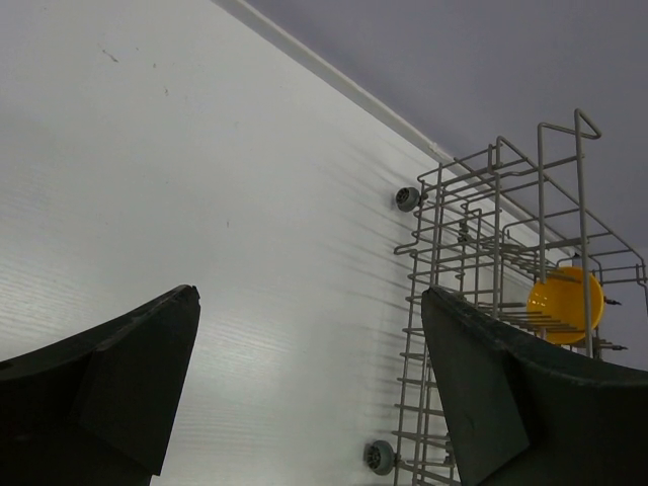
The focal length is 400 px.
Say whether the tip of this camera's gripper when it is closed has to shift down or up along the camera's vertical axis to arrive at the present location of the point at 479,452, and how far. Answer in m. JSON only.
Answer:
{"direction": "down", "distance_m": 0.033}

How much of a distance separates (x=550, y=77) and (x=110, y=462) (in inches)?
23.49

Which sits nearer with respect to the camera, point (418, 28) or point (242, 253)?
point (242, 253)

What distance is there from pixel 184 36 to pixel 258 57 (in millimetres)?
87

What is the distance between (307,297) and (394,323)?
0.460 ft

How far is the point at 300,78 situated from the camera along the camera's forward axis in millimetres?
502

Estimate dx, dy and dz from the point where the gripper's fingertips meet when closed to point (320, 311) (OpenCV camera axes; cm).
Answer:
(-0.1, 5.5, 30.4)

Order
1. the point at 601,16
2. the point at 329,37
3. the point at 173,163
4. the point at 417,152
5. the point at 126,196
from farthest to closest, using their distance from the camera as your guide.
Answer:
1. the point at 417,152
2. the point at 329,37
3. the point at 601,16
4. the point at 173,163
5. the point at 126,196

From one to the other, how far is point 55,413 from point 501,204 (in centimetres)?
78.5

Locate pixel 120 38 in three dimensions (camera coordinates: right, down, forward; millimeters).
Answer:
(-196, -200, 374)

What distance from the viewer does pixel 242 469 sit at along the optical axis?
14.39 inches

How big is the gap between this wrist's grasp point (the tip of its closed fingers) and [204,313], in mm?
252

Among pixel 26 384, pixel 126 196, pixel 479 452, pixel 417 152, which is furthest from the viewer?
pixel 417 152

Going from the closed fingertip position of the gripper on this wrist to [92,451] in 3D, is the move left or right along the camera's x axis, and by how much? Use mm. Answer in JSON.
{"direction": "left", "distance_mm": 43}

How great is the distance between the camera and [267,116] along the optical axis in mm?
460

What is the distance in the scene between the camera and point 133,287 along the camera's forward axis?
33.9cm

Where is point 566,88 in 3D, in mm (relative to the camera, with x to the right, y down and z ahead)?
(314, -210, 513)

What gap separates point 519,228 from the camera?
0.765 meters

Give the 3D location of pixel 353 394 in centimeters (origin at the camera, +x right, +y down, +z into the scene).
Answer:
(3.1, 16.9, 46.0)

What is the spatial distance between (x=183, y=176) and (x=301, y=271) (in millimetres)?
159

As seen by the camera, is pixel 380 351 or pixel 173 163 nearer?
pixel 173 163

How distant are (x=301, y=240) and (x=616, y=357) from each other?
78.4 centimetres

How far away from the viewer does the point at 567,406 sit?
60mm

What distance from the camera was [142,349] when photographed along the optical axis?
0.340ft

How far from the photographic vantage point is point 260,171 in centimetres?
44.0

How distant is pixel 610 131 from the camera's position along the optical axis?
56.7 centimetres

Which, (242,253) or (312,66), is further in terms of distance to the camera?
(312,66)
